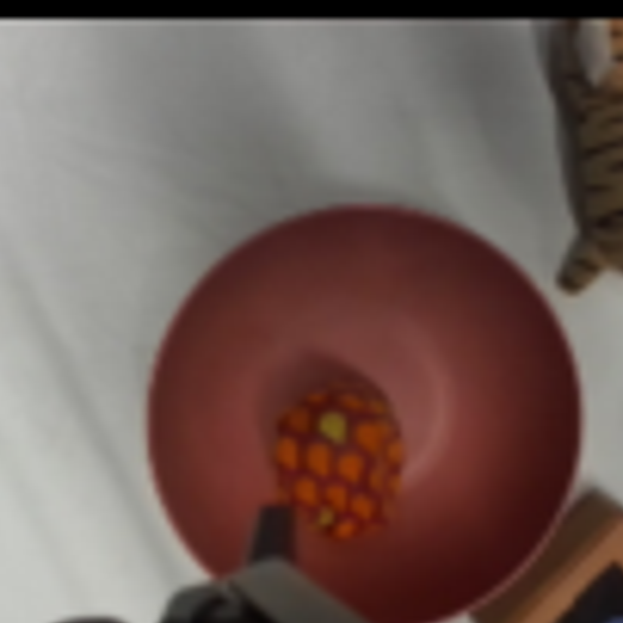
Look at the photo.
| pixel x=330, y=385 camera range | 347 mm |
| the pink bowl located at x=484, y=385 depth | 340 mm |
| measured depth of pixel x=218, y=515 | 318 mm |
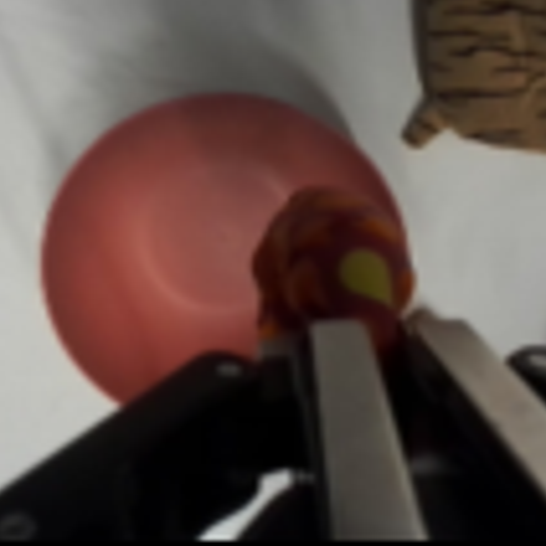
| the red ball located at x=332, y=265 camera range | 141 mm |
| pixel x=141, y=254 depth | 345 mm |
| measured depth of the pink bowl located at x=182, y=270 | 353 mm |
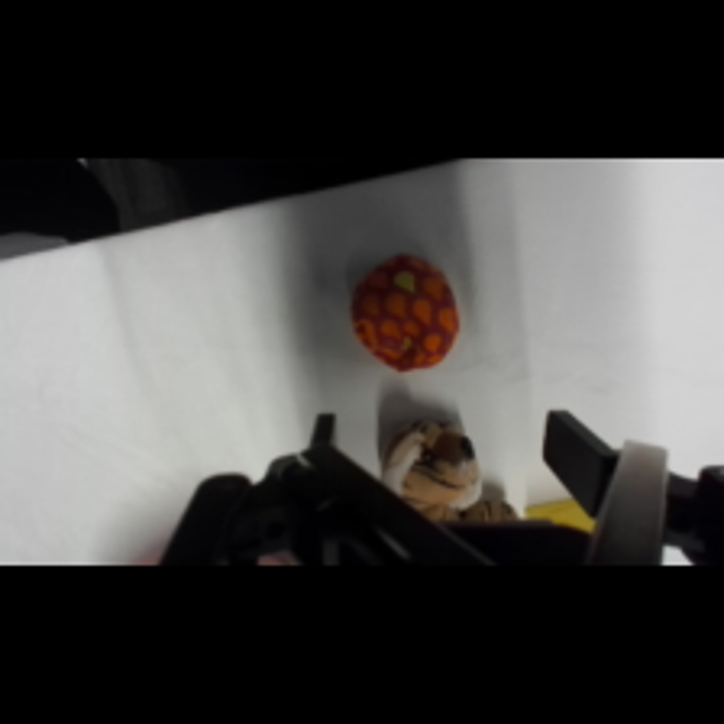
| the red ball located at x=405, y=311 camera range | 218 mm |
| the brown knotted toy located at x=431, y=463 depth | 230 mm |
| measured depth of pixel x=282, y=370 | 263 mm |
